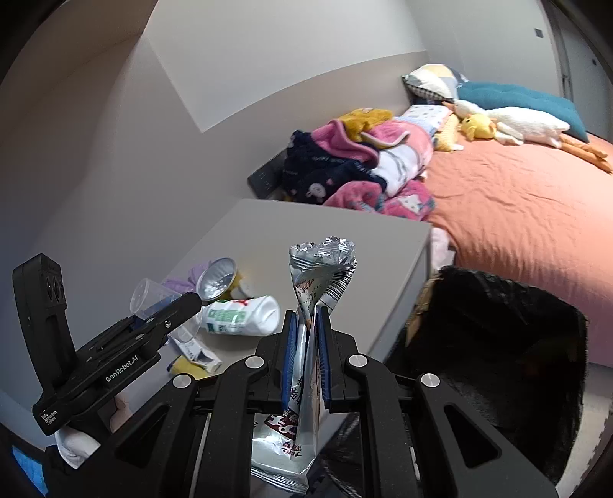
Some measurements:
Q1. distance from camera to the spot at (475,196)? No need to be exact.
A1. Around 65 cm

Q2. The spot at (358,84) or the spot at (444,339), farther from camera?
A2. The spot at (358,84)

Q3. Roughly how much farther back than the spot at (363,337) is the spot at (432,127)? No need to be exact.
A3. Around 69 cm

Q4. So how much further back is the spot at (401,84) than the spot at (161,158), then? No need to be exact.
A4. Around 74 cm

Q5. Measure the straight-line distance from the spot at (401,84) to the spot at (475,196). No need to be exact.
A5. Around 107 cm

